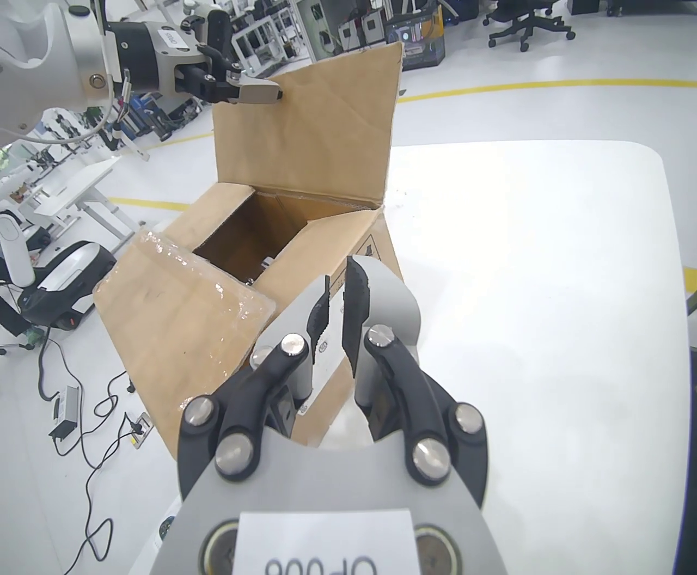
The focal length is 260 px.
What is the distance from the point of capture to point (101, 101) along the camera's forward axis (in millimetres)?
205

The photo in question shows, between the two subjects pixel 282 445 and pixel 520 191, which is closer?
pixel 282 445

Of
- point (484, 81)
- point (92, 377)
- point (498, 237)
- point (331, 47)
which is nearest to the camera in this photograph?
point (498, 237)

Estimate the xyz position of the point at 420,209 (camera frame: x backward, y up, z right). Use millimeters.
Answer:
(-436, 124, 144)

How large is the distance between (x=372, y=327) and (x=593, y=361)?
0.28 m

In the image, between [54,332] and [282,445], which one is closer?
[282,445]

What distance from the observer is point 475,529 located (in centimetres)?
4.7

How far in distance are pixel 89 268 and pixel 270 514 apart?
2.49m

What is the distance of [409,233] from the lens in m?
0.41

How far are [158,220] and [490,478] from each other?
2.94m

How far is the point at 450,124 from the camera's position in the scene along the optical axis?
165.4 cm

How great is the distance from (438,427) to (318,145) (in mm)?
274

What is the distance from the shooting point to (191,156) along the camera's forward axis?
10.599ft

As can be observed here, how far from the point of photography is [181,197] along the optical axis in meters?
2.55

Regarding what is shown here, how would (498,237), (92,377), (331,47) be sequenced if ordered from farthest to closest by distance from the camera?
(331,47), (92,377), (498,237)

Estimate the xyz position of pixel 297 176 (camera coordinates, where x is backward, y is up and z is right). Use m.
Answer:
(-0.298, 0.123, -0.043)

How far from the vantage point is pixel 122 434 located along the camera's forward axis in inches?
44.21

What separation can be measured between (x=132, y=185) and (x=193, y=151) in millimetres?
1010

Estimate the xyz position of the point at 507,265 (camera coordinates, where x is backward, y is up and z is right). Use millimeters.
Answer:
(-322, 22, 220)

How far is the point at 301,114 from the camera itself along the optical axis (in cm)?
26.9

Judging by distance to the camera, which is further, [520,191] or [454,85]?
[454,85]

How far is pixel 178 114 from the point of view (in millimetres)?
4581

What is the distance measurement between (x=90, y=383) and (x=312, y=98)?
75.33 inches
